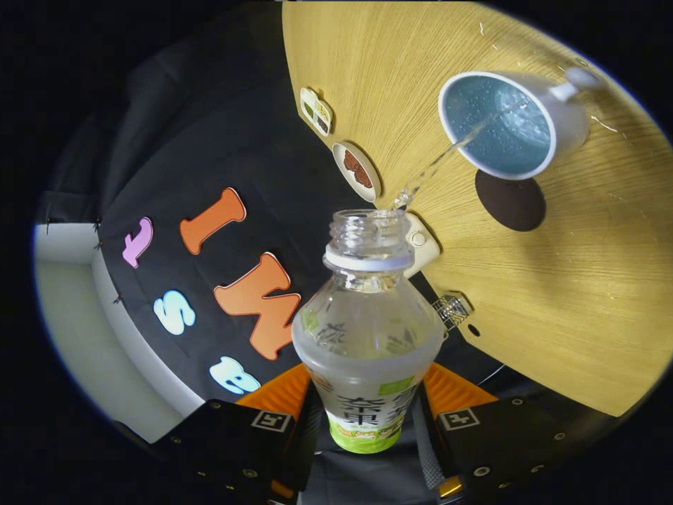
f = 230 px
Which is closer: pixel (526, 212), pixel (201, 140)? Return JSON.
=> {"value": "pixel (526, 212)"}
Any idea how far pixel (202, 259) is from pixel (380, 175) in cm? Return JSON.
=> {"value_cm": 71.6}
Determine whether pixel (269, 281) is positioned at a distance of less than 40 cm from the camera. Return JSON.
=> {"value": false}
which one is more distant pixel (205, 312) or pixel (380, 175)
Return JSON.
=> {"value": "pixel (205, 312)"}
